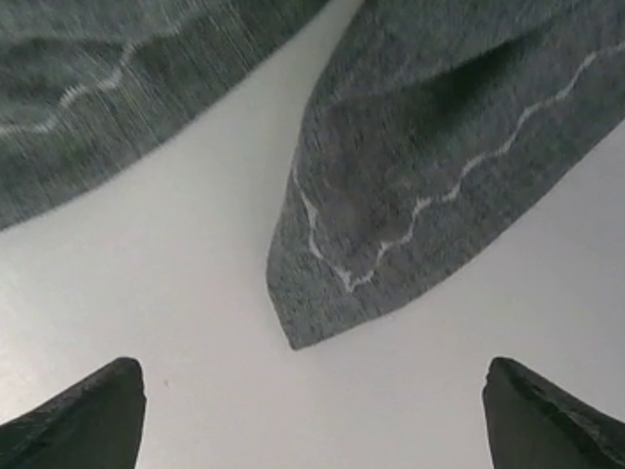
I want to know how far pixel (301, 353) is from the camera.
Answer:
I'd estimate 20.8 cm.
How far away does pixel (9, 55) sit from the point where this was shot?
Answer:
The depth is 17.4 cm.
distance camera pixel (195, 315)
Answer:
Close to 20.2 cm.
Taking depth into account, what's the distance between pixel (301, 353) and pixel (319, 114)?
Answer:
Looks like 7.4 cm.
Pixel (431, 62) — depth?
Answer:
Its depth is about 17.2 cm.
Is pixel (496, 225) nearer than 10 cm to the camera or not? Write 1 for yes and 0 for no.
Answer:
0
